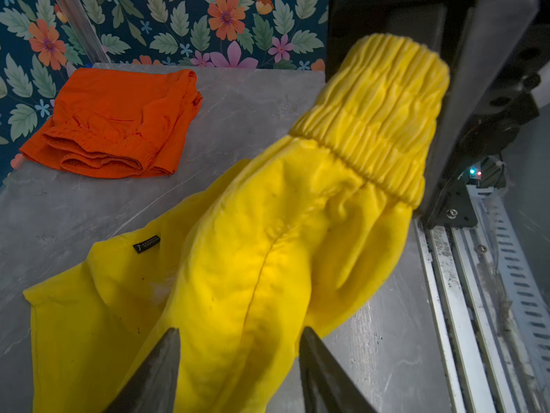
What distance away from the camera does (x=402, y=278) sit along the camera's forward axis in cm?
33.7

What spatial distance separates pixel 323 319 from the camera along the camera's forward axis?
121mm

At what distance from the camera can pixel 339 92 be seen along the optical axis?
0.313 feet

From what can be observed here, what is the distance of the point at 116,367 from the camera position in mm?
248

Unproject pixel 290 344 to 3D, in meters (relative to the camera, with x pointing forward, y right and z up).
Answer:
(0.112, 0.006, -0.062)

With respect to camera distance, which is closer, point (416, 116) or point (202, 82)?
point (416, 116)

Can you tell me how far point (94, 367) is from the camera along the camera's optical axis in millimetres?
247

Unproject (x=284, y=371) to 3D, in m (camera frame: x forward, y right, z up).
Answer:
(0.112, 0.004, -0.074)

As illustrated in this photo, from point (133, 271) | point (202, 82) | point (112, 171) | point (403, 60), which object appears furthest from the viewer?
point (202, 82)

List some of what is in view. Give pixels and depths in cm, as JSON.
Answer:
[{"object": "black leg label", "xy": [146, 244], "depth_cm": 30.8}]

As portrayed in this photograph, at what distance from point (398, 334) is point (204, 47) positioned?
2.242ft

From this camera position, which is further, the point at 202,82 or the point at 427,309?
the point at 202,82

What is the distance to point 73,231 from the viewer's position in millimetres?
327

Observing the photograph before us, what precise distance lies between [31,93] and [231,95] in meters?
0.426

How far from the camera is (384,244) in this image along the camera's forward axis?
10.5cm

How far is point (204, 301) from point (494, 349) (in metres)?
0.369

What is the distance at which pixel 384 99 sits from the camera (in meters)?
0.095

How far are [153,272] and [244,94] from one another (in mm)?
390
